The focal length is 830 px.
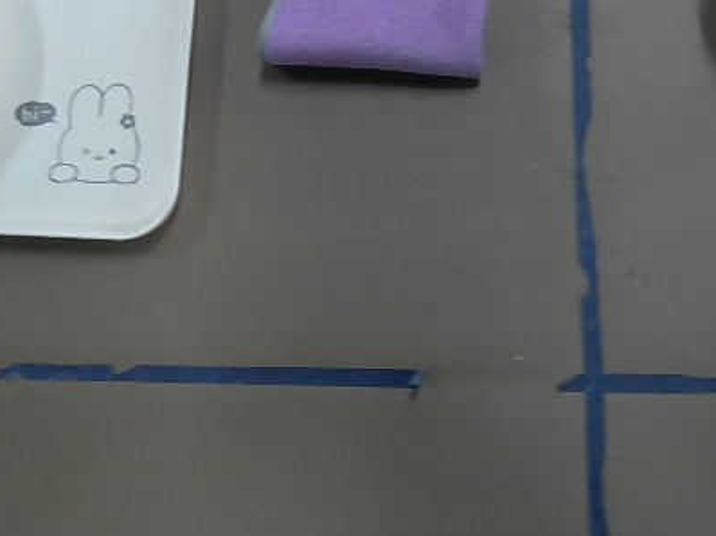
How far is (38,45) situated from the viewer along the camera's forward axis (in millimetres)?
514

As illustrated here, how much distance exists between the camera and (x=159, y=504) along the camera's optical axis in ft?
1.555

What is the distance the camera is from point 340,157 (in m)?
0.479

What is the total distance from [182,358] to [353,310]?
0.342 feet

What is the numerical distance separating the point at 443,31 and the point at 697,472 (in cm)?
26.4

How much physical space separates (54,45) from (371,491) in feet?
1.100

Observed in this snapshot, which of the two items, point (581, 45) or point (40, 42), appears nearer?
point (581, 45)

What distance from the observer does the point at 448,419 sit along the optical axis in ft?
1.478

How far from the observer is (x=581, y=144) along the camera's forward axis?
454 mm

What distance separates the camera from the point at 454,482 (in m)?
0.446

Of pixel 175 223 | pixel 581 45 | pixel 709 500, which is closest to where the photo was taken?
pixel 709 500

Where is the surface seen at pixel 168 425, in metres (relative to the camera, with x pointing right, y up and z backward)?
(-0.109, -0.090, -0.479)

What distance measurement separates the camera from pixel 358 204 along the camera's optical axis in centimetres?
47.4

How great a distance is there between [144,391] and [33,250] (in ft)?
0.375

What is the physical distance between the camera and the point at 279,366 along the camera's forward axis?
471 mm

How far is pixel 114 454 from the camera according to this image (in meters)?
0.482

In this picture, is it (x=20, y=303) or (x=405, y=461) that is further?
(x=20, y=303)

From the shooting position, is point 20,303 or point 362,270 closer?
point 362,270

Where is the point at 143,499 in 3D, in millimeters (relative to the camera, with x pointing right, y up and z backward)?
(-123, -132, -476)

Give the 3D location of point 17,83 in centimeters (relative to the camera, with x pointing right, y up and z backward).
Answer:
(-21.6, 11.7, -51.4)

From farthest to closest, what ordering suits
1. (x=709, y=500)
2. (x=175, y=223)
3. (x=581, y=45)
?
(x=175, y=223)
(x=581, y=45)
(x=709, y=500)

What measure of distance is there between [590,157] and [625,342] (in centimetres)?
10.0

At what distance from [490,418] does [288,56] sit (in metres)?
0.231
